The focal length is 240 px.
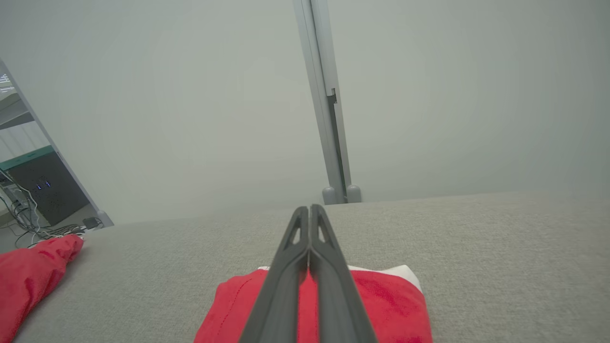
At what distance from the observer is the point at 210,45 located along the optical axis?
0.560 metres

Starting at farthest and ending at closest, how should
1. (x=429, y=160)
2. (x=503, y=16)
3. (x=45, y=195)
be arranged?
1. (x=45, y=195)
2. (x=429, y=160)
3. (x=503, y=16)

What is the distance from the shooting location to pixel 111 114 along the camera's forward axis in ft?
2.331

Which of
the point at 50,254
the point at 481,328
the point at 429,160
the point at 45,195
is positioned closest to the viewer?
the point at 481,328

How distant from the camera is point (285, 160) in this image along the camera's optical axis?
0.673 m

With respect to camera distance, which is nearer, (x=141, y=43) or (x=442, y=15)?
(x=442, y=15)

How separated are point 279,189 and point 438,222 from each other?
0.511m

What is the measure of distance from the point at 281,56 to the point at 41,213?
2.039m

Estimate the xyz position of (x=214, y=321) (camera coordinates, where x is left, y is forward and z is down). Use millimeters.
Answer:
(64, 165, 92)

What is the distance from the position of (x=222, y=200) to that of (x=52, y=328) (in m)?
0.567

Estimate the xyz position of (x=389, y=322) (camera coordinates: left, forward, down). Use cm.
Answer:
(-5.4, 14.8, 8.3)

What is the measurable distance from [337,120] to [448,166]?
302 millimetres

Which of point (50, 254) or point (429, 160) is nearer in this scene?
point (50, 254)

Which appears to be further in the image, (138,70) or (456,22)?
(138,70)

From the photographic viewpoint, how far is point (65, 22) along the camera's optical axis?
0.593 meters

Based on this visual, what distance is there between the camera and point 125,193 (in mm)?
872

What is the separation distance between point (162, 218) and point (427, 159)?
92.3 centimetres

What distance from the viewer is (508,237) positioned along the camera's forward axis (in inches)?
8.99

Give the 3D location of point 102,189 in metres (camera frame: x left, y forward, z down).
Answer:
(0.779, 0.888, -0.007)

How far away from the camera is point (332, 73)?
1.762 ft

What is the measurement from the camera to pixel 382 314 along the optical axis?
152 millimetres

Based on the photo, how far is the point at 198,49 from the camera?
570 mm

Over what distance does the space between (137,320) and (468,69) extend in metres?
0.679
